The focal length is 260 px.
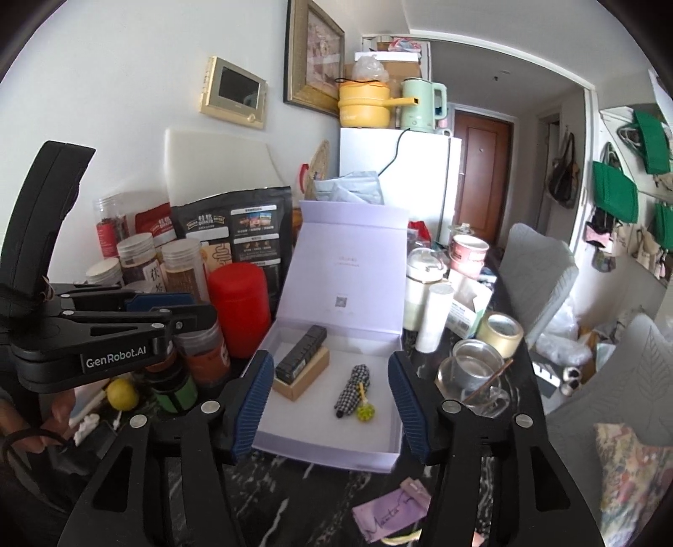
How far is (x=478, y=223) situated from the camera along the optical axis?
3381 millimetres

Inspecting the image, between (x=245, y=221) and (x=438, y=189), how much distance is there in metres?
0.82

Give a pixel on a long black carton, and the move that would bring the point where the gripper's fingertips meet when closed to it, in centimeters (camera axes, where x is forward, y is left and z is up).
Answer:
[301, 354], offset (24.5, 4.5, -6.4)

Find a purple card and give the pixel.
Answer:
(389, 516)

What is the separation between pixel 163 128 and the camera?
1.175ft

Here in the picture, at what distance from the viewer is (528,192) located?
7.633ft

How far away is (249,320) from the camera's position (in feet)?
1.32

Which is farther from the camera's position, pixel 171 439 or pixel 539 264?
pixel 539 264

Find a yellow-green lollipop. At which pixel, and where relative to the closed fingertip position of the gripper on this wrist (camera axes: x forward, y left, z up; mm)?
(365, 411), offset (196, -46, -134)

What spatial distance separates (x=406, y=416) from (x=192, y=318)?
13.7cm

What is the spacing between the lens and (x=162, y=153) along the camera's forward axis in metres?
0.38

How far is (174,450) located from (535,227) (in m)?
3.41

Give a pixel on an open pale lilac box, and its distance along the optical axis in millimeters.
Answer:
(370, 457), 246 millimeters

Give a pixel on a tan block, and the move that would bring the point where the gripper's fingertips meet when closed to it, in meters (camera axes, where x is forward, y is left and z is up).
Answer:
[304,379], offset (0.240, 0.041, -0.101)

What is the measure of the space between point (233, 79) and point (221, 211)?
14.12 inches

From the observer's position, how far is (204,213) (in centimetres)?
43.0

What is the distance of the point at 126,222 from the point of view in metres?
0.32

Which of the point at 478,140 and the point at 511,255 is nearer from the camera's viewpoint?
the point at 511,255

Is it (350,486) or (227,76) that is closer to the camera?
(350,486)

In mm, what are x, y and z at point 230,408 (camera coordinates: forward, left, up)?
(85, 38, -46)

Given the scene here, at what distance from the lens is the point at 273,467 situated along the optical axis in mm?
267

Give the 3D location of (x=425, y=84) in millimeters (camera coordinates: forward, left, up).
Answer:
(758, -381, 818)
